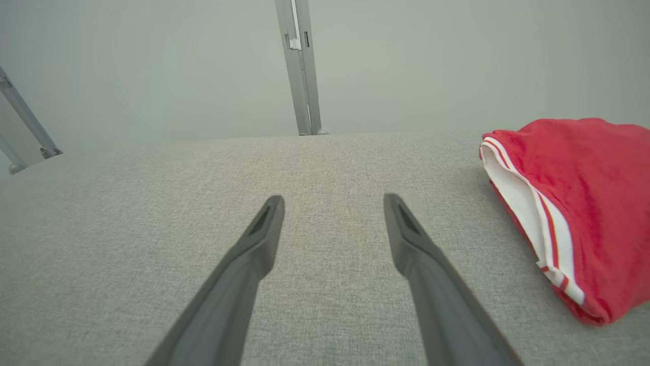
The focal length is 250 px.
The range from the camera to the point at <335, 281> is 20cm.
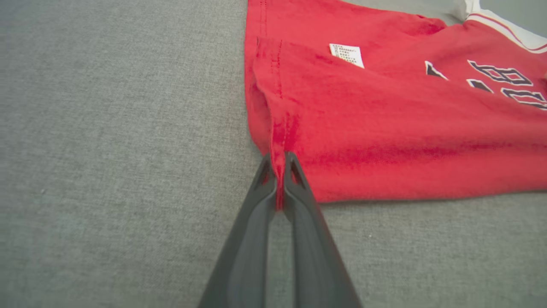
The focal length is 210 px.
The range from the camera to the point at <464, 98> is 16cm.
